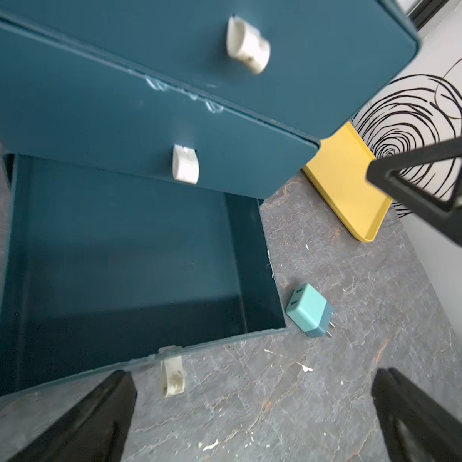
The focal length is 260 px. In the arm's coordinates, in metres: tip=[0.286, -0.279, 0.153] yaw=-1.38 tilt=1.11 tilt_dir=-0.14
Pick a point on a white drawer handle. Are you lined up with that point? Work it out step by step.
White drawer handle: at (249, 49)
Spot straight below the gripper: (161, 388)
Offset right in the picture: about -0.031 m (as if seen from straight overhead; perspective puts the point's pixel right of the landing spot)
Offset up in the picture: about 0.107 m
Picture right, in the arm's axes = (cos(yaw), sin(yaw)) = (cos(-1.38), sin(-1.38)) = (0.190, -0.982)
Picture up, in the arm's axes = (-sin(yaw), cos(yaw)) = (0.982, 0.190)
Move = offset right * picture right + offset up * picture up = -0.031 * (0.190, -0.982) + 0.107 * (0.982, 0.190) = (0.099, 0.051) m
Target = tip + move = (0.286, -0.279) + (0.099, 0.051) = (0.385, -0.228) m
Distance to move = sqrt(0.099^2 + 0.051^2) = 0.111 m
Lined up (within 0.02 m)? 0.111 >= 0.02, so no
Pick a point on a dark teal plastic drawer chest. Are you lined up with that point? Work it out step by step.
Dark teal plastic drawer chest: at (139, 270)
Spot straight below the gripper: (161, 388)
Offset right in the picture: about -0.026 m
Offset up in the picture: about 0.086 m
Picture right, in the arm's axes = (cos(yaw), sin(yaw)) = (cos(-1.38), sin(-1.38)) = (0.190, -0.982)
Picture up, in the arm's axes = (-sin(yaw), cos(yaw)) = (0.982, 0.190)
Move = offset right * picture right + offset up * picture up = -0.026 * (0.190, -0.982) + 0.086 * (0.982, 0.190) = (0.080, 0.042) m
Target = tip + move = (0.286, -0.279) + (0.080, 0.042) = (0.366, -0.237) m
Distance to move = sqrt(0.080^2 + 0.042^2) = 0.090 m
Lined up (within 0.02 m)? 0.090 >= 0.02, so no
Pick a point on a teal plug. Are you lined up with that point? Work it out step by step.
Teal plug: at (308, 307)
Spot straight below the gripper: (161, 388)
Offset right in the picture: about 0.153 m
Offset up in the picture: about 0.077 m
Picture right, in the arm's axes = (cos(yaw), sin(yaw)) = (cos(-1.38), sin(-1.38)) = (0.190, -0.982)
Picture up, in the arm's axes = (-sin(yaw), cos(yaw)) = (0.982, 0.190)
Move = offset right * picture right + offset up * picture up = 0.153 * (0.190, -0.982) + 0.077 * (0.982, 0.190) = (0.105, -0.136) m
Target = tip + move = (0.286, -0.279) + (0.105, -0.136) = (0.391, -0.415) m
Distance to move = sqrt(0.105^2 + (-0.136)^2) = 0.172 m
Lined up (within 0.02 m)? 0.172 >= 0.02, so no
